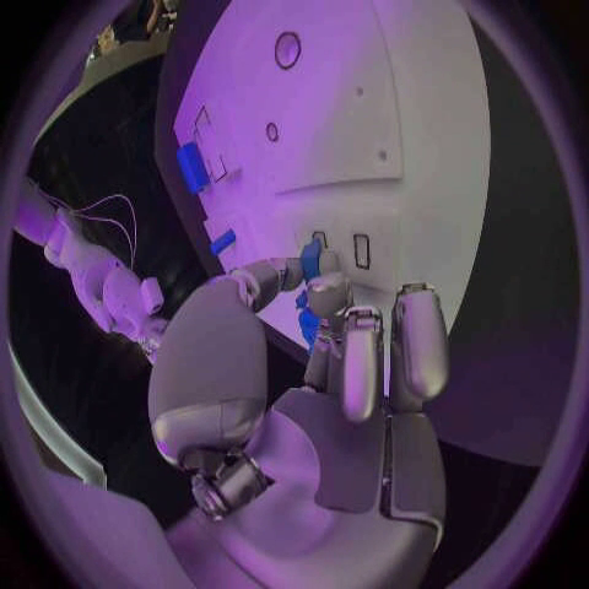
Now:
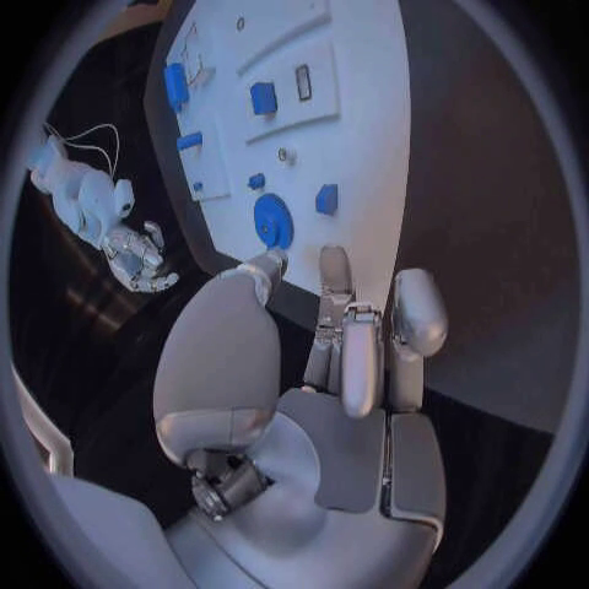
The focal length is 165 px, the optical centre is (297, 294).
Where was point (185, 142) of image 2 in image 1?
[220, 245]
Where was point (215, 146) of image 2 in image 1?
[250, 246]
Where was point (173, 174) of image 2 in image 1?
[198, 235]
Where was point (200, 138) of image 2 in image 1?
[233, 236]
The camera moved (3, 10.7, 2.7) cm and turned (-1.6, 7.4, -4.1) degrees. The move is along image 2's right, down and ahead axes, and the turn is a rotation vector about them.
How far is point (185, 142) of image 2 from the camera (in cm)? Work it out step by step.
Same point in image 1: (220, 245)
Lens distortion: too large to triangulate
Depth by eye ≈ 16.5 cm
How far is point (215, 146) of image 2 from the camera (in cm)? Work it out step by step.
Same point in image 1: (250, 246)
Lens distortion: too large to triangulate
Depth by eye ≈ 18.6 cm
